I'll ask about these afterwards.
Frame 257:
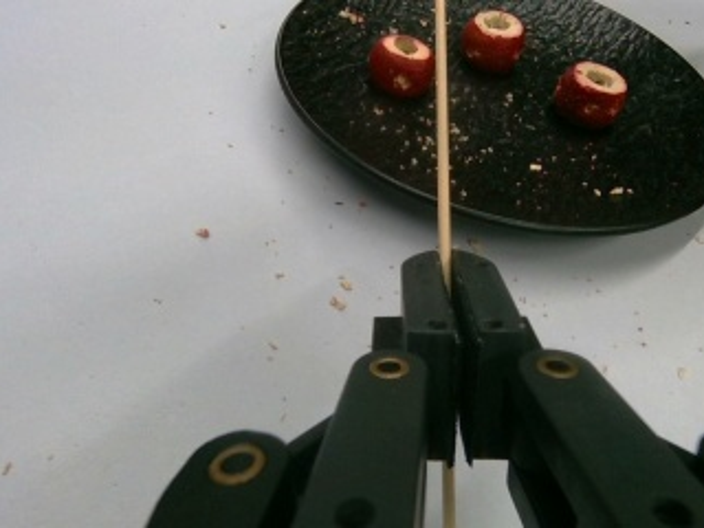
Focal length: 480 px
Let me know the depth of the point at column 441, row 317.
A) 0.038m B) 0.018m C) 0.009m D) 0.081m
D
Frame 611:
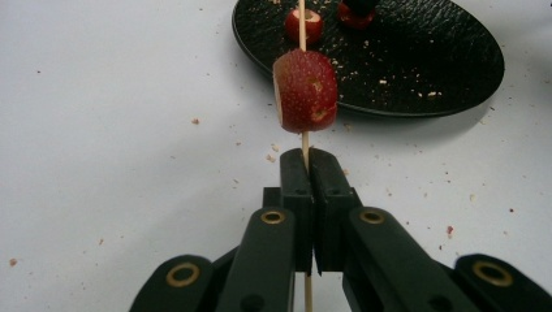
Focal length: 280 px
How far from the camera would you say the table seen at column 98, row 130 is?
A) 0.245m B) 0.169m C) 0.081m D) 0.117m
B
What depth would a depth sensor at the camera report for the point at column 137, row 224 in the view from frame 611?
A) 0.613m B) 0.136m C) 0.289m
B
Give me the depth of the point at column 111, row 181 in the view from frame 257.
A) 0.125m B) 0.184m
B
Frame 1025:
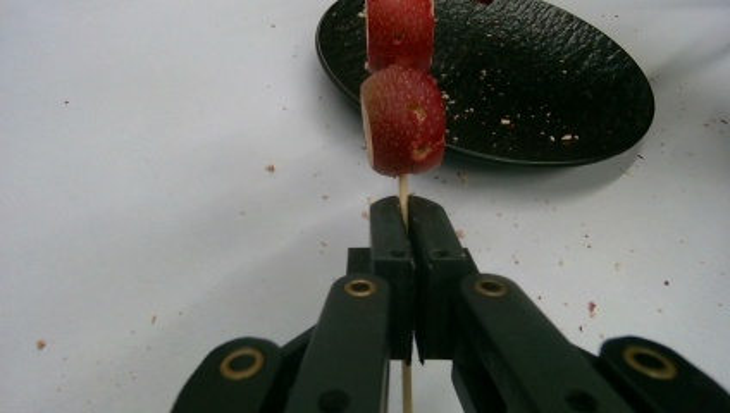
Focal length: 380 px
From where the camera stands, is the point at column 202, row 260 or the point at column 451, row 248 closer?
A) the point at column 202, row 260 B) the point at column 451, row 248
B
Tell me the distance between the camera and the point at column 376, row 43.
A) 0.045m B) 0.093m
B
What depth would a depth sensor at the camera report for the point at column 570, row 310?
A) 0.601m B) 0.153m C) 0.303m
B
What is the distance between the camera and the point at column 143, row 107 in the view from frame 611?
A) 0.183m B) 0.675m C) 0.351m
A
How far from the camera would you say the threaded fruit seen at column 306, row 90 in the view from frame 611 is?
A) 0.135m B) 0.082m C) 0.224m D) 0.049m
B
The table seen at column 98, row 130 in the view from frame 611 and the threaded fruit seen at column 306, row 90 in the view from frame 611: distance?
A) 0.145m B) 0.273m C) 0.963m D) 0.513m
A
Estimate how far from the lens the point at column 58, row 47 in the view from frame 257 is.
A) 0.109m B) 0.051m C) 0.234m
C
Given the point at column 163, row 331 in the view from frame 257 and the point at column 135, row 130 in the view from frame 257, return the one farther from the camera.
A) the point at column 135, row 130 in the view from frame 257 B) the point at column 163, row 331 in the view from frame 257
A
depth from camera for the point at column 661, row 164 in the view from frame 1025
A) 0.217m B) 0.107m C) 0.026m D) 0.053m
A
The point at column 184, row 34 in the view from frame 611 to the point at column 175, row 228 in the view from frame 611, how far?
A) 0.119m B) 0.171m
B
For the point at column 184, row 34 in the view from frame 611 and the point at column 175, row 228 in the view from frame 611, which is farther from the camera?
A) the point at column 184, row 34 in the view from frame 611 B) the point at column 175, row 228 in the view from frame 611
A
